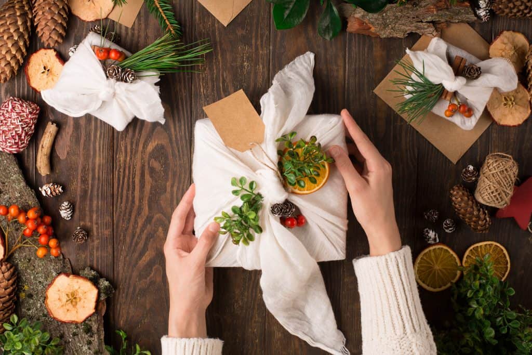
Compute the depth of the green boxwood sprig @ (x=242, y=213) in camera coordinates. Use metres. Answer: Approximately 0.726 m.
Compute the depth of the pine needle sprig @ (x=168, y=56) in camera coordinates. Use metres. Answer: Approximately 0.811 m.
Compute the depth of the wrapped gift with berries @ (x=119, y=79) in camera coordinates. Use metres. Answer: Approximately 0.796 m.
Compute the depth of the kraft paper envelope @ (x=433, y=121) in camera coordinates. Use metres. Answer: Approximately 0.847 m.
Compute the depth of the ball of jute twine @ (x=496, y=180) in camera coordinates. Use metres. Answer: Approximately 0.814 m.
